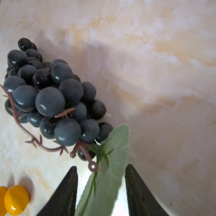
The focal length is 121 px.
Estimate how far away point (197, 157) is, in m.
0.086
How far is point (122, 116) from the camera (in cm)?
11.6
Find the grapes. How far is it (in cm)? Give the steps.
Pixel: (52, 97)
Edges: (36, 108), (63, 95)
Apparent size = sqrt((63 - 36)**2 + (108 - 95)**2) = 30 px
Real size ~ 1.9 cm
Depth = focal length * real size / apparent size = 121 * 1.9 / 30 = 7.7 cm
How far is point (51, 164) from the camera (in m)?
0.153
